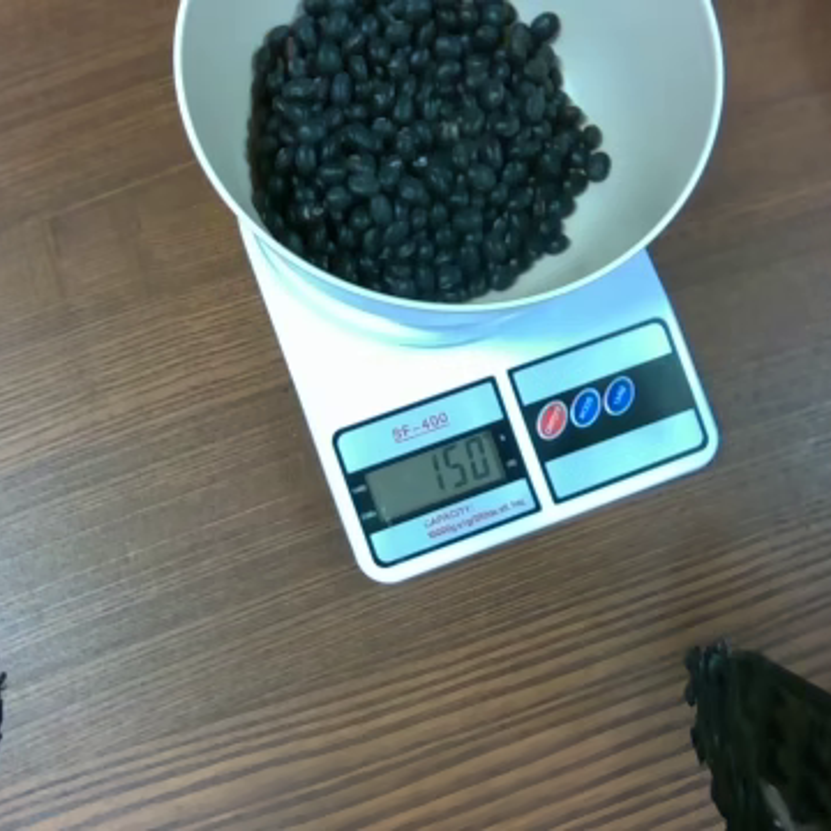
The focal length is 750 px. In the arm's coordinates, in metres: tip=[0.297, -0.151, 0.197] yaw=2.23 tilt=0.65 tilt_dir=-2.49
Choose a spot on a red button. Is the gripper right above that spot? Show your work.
Red button: at (555, 414)
Going straight down, the gripper lands at: (359, 604)
Error right in the picture ≈ 0.076 m
Error up in the picture ≈ 0.074 m
Picture right, in the arm's axes = (cos(yaw), sin(yaw)) = (cos(2.23), sin(2.23)) = (-0.612, 0.790)
Picture up, in the arm's axes = (-sin(yaw), cos(yaw)) = (-0.790, -0.612)
Move = error right · picture right + error up · picture up = 0.076 · (-0.612, 0.790) + 0.074 · (-0.790, -0.612) = (-0.105, 0.015) m
New position = tip + move = (0.297, -0.151) + (-0.105, 0.015) = (0.192, -0.136) m
Length of the move = √((-0.105)² + 0.015²) = 0.106 m
Lined up (within 0.02 m)? 0.106 ≥ 0.02, so no
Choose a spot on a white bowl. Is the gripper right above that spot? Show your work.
White bowl: at (635, 47)
Going straight down, the gripper lands at: (359, 604)
Error right in the picture ≈ 0.096 m
Error up in the picture ≈ 0.194 m
Picture right, in the arm's axes = (cos(yaw), sin(yaw)) = (cos(2.23), sin(2.23)) = (-0.612, 0.790)
Picture up, in the arm's axes = (-sin(yaw), cos(yaw)) = (-0.790, -0.612)
Move = error right · picture right + error up · picture up = 0.096 · (-0.612, 0.790) + 0.194 · (-0.790, -0.612) = (-0.212, -0.043) m
New position = tip + move = (0.297, -0.151) + (-0.212, -0.043) = (0.085, -0.194) m
Length of the move = √((-0.212)² + (-0.043)²) = 0.216 m
Lined up (within 0.02 m)? 0.216 ≥ 0.02, so no
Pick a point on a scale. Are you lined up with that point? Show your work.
Scale: at (488, 435)
Going straight down, the gripper lands at: (359, 604)
Error right in the picture ≈ 0.049 m
Error up in the picture ≈ 0.065 m
Picture right, in the arm's axes = (cos(yaw), sin(yaw)) = (cos(2.23), sin(2.23)) = (-0.612, 0.790)
Picture up, in the arm's axes = (-sin(yaw), cos(yaw)) = (-0.790, -0.612)
Move = error right · picture right + error up · picture up = 0.049 · (-0.612, 0.790) + 0.065 · (-0.790, -0.612) = (-0.081, -0.001) m
New position = tip + move = (0.297, -0.151) + (-0.081, -0.001) = (0.216, -0.152) m
Length of the move = √((-0.081)² + (-0.001)²) = 0.081 m
Lined up (within 0.02 m)? 0.081 ≥ 0.02, so no
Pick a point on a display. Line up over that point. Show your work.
Display: at (412, 485)
Going straight down, the gripper lands at: (359, 604)
Error right in the picture ≈ 0.020 m
Error up in the picture ≈ 0.045 m
Picture right, in the arm's axes = (cos(yaw), sin(yaw)) = (cos(2.23), sin(2.23)) = (-0.612, 0.790)
Picture up, in the arm's axes = (-sin(yaw), cos(yaw)) = (-0.790, -0.612)
Move = error right · picture right + error up · picture up = 0.020 · (-0.612, 0.790) + 0.045 · (-0.790, -0.612) = (-0.048, -0.012) m
New position = tip + move = (0.297, -0.151) + (-0.048, -0.012) = (0.249, -0.163) m
Length of the move = √((-0.048)² + (-0.012)²) = 0.049 m
Lined up before the move (within 0.02 m)? 0.049 ≥ 0.02, so no
